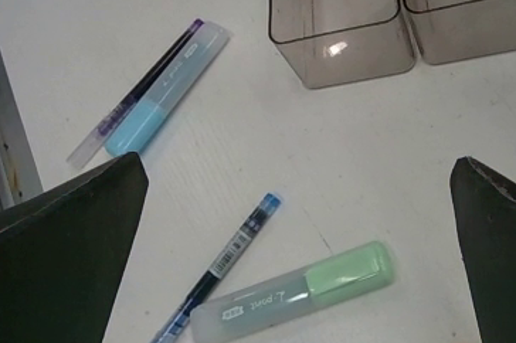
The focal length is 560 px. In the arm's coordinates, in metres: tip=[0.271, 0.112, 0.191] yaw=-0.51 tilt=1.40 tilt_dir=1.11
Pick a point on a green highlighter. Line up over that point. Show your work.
Green highlighter: pixel (356, 271)
Going straight down, the gripper lands at: (400, 291)
Error right in the picture ~ -0.021 m
Error up in the picture ~ 0.009 m
Picture right, in the arm's axes = (cos(yaw), sin(yaw)) = (cos(-0.51), sin(-0.51)) = (0.873, -0.488)
Picture up, in the arm's axes = (-sin(yaw), cos(yaw)) = (0.488, 0.873)
Move = error right * picture right + error up * picture up = -0.021 * (0.873, -0.488) + 0.009 * (0.488, 0.873) = (-0.014, 0.018) m
New position = tip + move = (0.271, 0.112) + (-0.014, 0.018) = (0.257, 0.130) m
Length of the move = sqrt((-0.014)**2 + 0.018**2) = 0.023 m
Lined up before moving (within 0.02 m)? 0.023 >= 0.02, so no
